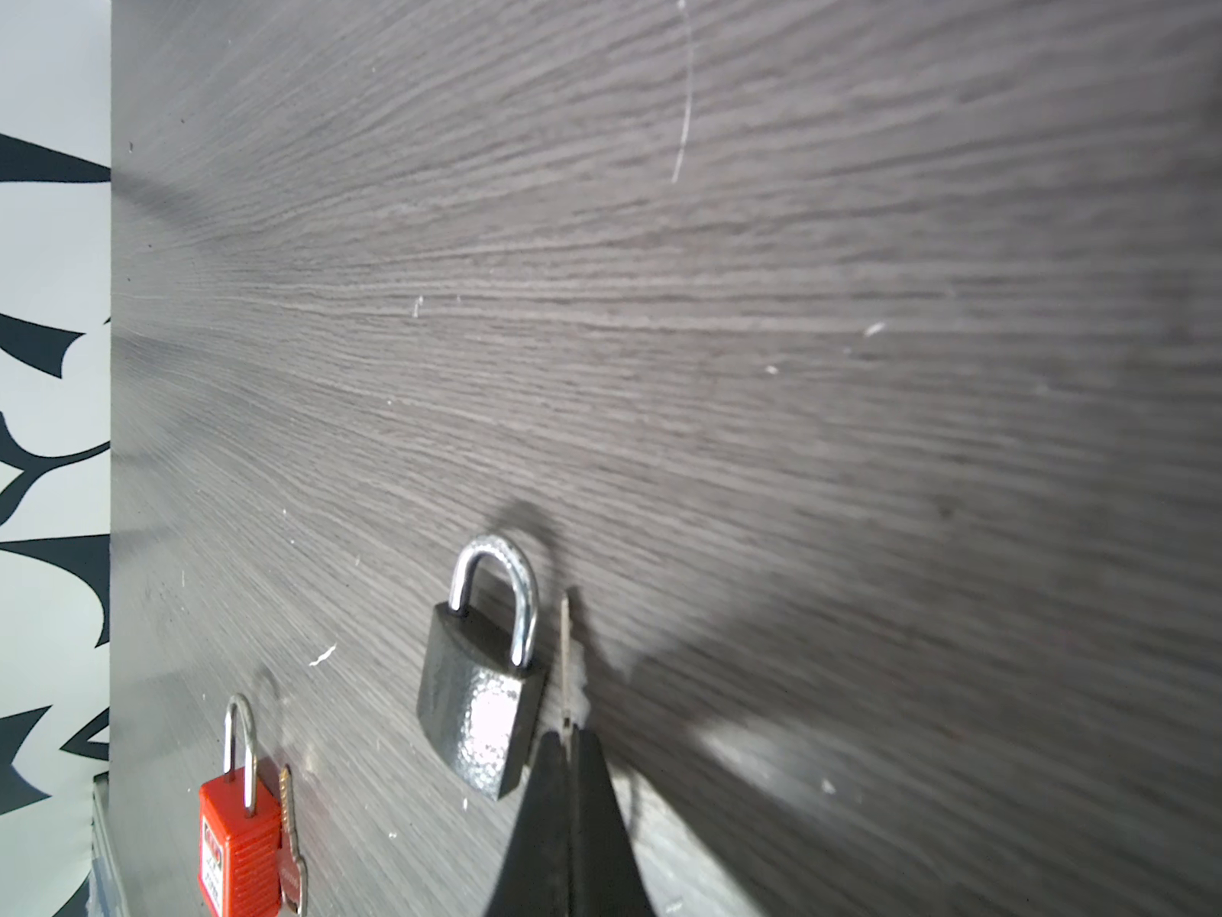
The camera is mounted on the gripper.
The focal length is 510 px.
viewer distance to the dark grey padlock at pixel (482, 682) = 4.3 inches
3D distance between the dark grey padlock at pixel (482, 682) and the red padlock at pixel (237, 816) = 6.9 inches
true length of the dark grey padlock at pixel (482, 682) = 2.0 inches
